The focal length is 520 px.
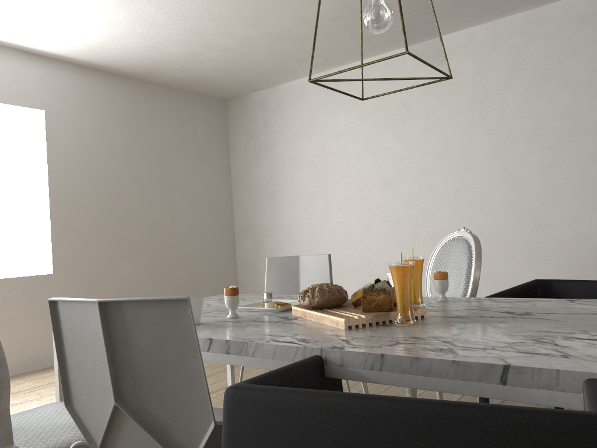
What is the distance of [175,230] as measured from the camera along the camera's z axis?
492 cm

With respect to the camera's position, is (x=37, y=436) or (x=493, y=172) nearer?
(x=37, y=436)

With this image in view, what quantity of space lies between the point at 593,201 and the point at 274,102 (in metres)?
3.00

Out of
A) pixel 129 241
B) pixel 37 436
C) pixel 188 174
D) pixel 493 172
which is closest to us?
pixel 37 436

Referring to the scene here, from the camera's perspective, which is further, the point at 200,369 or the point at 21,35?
the point at 21,35

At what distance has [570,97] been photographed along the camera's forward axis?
11.8ft

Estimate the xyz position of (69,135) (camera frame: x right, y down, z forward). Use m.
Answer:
(-1.83, -0.71, 4.13)

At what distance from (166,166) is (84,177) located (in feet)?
2.80

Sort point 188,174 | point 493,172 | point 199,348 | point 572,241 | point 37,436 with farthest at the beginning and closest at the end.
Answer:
point 188,174, point 493,172, point 572,241, point 37,436, point 199,348

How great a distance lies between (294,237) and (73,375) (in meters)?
4.04

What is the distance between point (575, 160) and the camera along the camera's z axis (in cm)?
359

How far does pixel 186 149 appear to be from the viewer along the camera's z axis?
5.10m

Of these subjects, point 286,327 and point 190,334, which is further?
point 286,327

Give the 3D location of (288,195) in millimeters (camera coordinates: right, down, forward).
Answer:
(-101, -280, 5116)

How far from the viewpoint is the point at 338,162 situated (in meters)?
4.76

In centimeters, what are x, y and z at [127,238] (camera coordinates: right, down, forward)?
(-149, 12, 449)

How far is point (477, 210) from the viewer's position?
13.1 feet

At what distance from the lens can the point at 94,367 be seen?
1016mm

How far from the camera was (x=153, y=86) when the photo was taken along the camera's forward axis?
4836mm

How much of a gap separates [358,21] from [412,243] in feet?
5.92

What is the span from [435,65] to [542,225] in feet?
8.91

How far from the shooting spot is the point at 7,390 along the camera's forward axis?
1.16 m

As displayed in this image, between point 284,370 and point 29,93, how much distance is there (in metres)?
3.75
